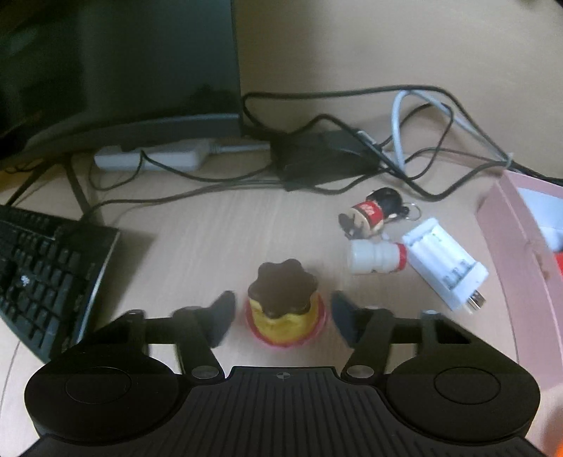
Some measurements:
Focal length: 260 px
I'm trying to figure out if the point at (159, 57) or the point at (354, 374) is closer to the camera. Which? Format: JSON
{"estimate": "point at (354, 374)"}
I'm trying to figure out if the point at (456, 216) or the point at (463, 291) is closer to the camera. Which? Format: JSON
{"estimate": "point at (463, 291)"}
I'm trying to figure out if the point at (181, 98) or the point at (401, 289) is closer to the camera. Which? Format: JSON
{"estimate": "point at (181, 98)"}
